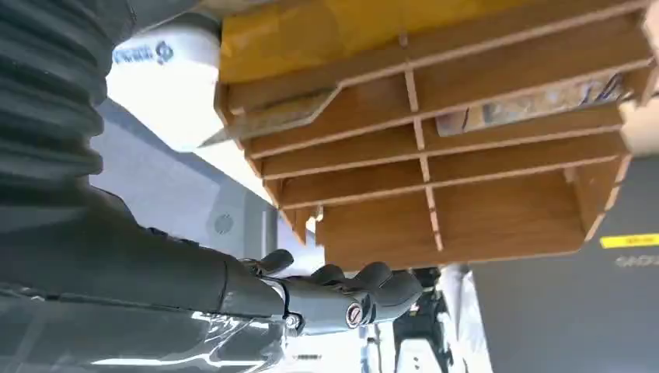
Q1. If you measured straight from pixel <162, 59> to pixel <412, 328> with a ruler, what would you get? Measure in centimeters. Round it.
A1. Approx. 214 centimeters

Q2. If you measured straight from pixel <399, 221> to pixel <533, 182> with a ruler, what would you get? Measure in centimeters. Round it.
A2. Approx. 11 centimeters

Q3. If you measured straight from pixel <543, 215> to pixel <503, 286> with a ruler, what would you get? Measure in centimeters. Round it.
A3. Approx. 17 centimeters

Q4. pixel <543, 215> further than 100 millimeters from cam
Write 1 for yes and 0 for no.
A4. 1

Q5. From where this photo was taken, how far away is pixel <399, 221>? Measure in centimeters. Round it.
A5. Approx. 28 centimeters

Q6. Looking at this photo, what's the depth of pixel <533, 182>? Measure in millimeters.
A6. Approx. 259 millimeters

